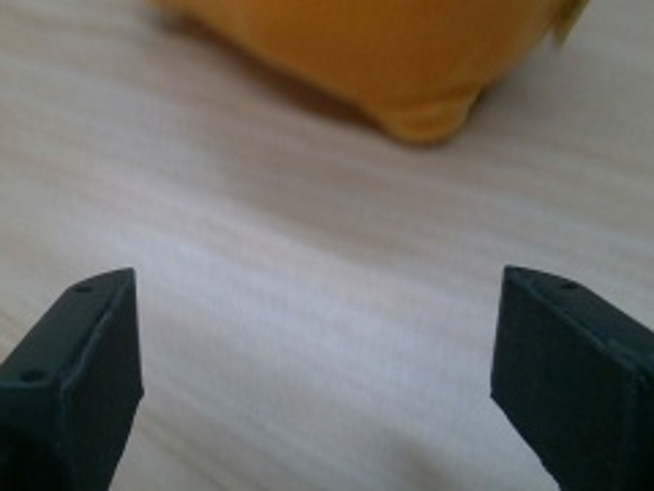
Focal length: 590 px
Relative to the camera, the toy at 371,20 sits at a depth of 14.4 centimeters.
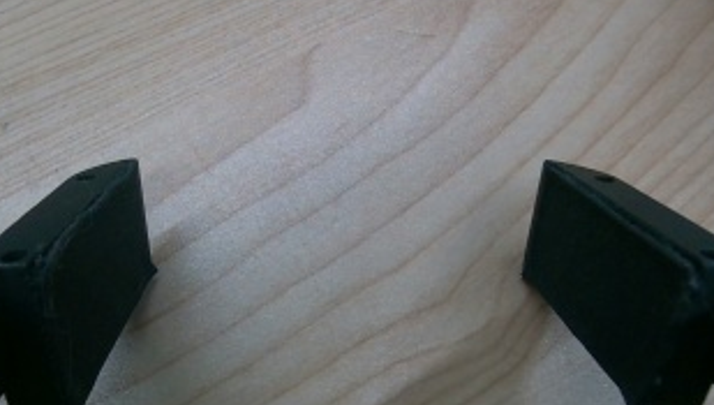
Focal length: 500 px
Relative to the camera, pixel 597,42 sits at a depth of 13.7 centimeters.
